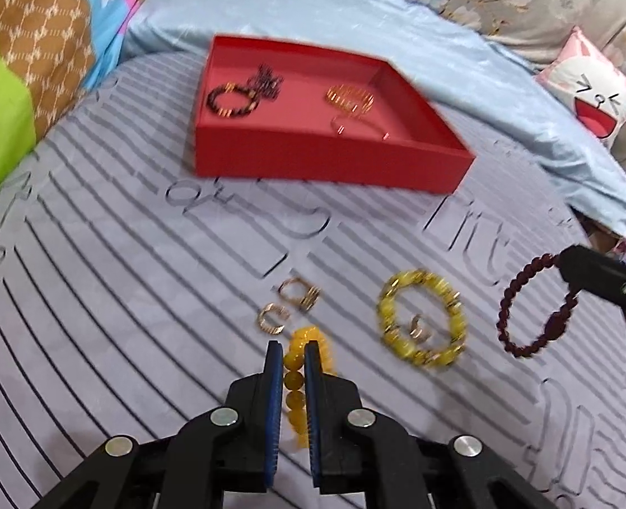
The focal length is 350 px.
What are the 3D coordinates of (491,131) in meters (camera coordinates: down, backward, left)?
(-0.201, -0.484, -0.294)

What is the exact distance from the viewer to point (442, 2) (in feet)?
3.103

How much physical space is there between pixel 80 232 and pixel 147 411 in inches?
5.11

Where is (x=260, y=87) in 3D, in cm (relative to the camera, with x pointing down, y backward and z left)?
(-19.2, -36.0, 5.8)

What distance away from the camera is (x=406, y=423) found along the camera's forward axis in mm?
175

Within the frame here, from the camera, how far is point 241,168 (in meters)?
0.251

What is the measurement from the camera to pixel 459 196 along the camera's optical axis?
1.062 feet

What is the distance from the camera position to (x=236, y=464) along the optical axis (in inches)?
2.56

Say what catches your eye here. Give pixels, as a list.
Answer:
- yellow bead bracelet (421, 326)
- orange bead bracelet (299, 390)

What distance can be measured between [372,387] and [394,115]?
0.340m

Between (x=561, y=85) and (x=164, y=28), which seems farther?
(x=561, y=85)

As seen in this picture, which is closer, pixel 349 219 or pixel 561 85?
pixel 349 219

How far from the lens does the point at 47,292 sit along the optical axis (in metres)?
0.162

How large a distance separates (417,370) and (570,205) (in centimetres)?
63.8

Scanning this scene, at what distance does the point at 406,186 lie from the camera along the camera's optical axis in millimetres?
298

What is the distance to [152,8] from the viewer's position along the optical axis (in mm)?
425

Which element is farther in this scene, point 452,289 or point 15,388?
point 452,289

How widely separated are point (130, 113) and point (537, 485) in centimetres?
46.5
